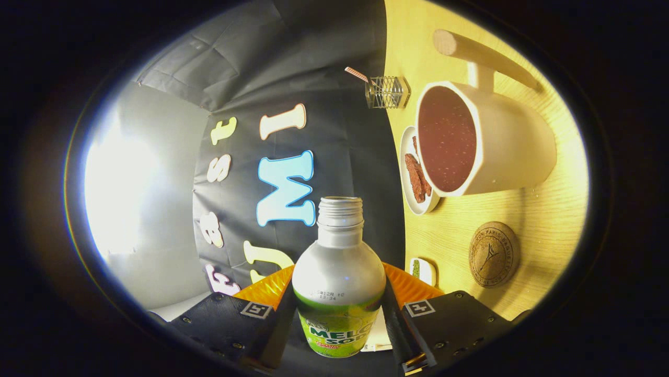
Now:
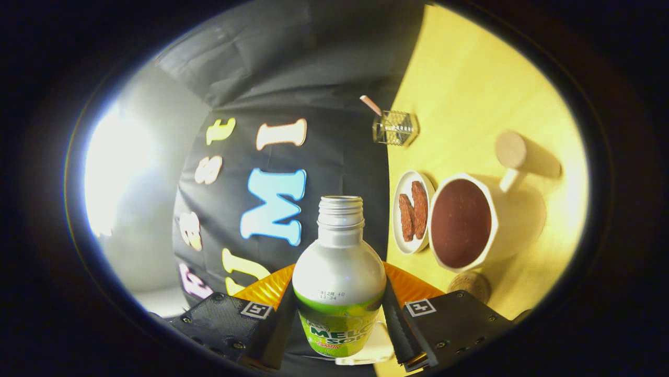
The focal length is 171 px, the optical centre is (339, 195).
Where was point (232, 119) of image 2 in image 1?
[233, 118]
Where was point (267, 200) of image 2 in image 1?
[278, 185]
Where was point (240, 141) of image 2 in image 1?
[244, 135]
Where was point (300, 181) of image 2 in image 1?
[308, 162]
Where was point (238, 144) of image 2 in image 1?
[243, 139]
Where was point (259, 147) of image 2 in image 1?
[263, 137]
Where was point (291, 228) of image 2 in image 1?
[305, 208]
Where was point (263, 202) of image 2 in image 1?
[275, 188]
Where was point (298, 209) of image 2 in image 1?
[309, 189]
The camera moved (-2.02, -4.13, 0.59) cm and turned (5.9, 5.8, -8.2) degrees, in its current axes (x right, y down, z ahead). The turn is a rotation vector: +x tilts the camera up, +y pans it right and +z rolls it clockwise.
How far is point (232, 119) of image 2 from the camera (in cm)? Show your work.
Match in image 1: (233, 118)
Lens distortion: too large to triangulate
Depth ≈ 83.8 cm
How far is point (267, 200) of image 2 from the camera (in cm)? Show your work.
Match in image 1: (278, 185)
Lens distortion: small
With the camera's turn undone = (278, 185) rotated by (-5.9, -5.8, 8.2) degrees = (259, 192)
Shift in x = 259 − 267 = -8 px, too small to triangulate
Depth ≈ 64.0 cm
